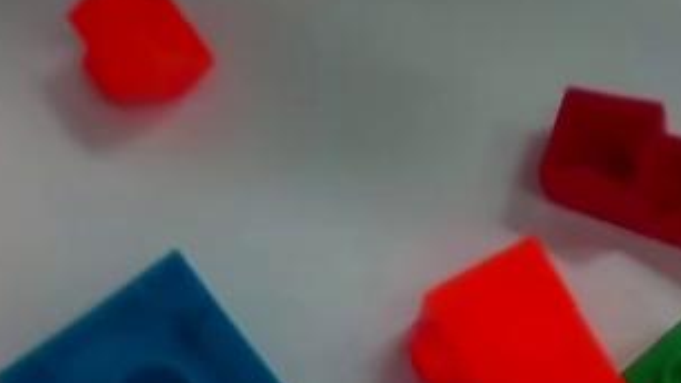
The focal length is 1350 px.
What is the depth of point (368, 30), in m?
0.227
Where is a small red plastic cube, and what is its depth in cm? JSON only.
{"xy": [147, 54], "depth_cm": 20.6}
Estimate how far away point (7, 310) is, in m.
0.210
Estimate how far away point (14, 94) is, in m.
0.219
